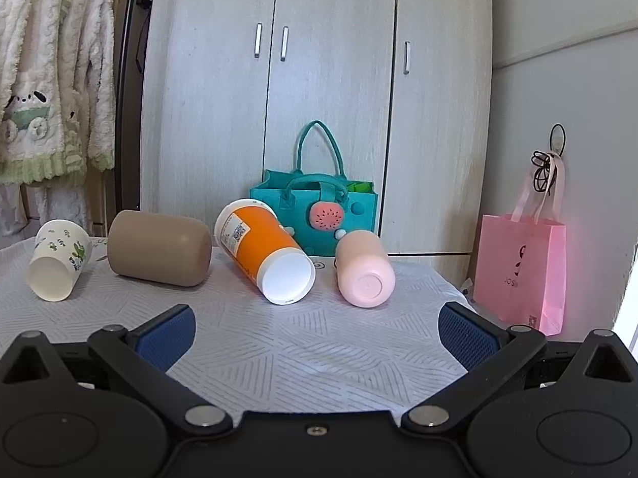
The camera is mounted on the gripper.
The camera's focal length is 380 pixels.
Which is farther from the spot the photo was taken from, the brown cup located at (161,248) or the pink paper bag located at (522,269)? pink paper bag
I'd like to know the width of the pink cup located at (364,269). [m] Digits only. 0.057
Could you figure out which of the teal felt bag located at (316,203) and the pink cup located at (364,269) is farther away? teal felt bag
